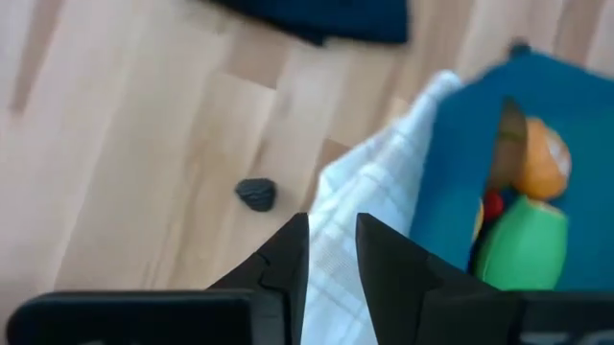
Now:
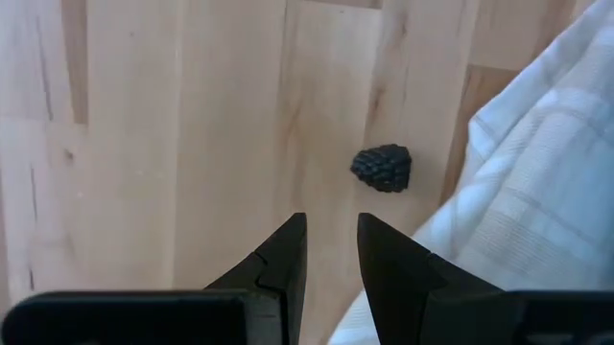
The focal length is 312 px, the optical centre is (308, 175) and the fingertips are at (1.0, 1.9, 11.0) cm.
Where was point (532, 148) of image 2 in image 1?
[351, 197]
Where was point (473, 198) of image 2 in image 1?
[314, 223]
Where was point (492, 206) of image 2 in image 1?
[324, 230]
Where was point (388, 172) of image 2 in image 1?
[259, 196]
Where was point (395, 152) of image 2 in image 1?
[266, 183]
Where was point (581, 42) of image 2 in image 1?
[387, 140]
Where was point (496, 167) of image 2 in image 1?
[330, 205]
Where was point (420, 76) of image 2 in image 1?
[293, 137]
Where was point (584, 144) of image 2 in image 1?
[379, 199]
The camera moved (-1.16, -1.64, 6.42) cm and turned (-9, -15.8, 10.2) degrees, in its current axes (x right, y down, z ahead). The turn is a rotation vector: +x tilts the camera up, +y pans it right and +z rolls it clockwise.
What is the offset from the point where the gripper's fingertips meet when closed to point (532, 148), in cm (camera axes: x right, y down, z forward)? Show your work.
Same point in image 1: (351, 197)
Lens distortion: small
Without the rotation = (351, 197) rotated by (9, 15.8, -10.2) degrees = (444, 131)
Disparity in x = 444 - 532 = -88 px
Pixels from centre = 444 - 308 = 136 px
Depth = (focal length * move right - pixels from centre * move ahead) / disparity = (312 * (-1.16) - 136 * 6.42) / (-88) = (-361.92 - 873.12) / (-88) = -1235.04 / (-88) = 14.0 cm
Right of the camera ~ 10.2 cm
Down from the camera ~ -1.2 cm
Offset = (right, down, depth) - fingertips = (10.2, -1.2, 14.0) - (1.0, 1.9, 11.0) = (9.2, -3.1, 3.0) cm
Between the fingers? no
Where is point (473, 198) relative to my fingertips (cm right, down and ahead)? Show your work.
Same point in image 1: (314, 223)
Lens distortion: small
Without the rotation = (314, 223) rotated by (9, 15.8, -10.2) degrees = (406, 165)
Disparity in x = 406 - 473 = -67 px
Pixels from centre = 406 - 308 = 98 px
Depth = (focal length * move right - pixels from centre * move ahead) / disparity = (312 * (-1.16) - 98 * 6.42) / (-67) = (-361.92 - 629.16) / (-67) = -991.08 / (-67) = 14.8 cm
Right of the camera = (x - centre x) * depth / focal length = (473 - 308) * 14.8 / 312 = 7.8 cm
Down from the camera = (y - centre y) * depth / focal length = (198 - 175) * 14.8 / 312 = 1.1 cm
Offset = (right, down, depth) - fingertips = (7.8, 1.1, 14.8) - (1.0, 1.9, 11.0) = (6.8, -0.8, 3.8) cm
Between the fingers? no
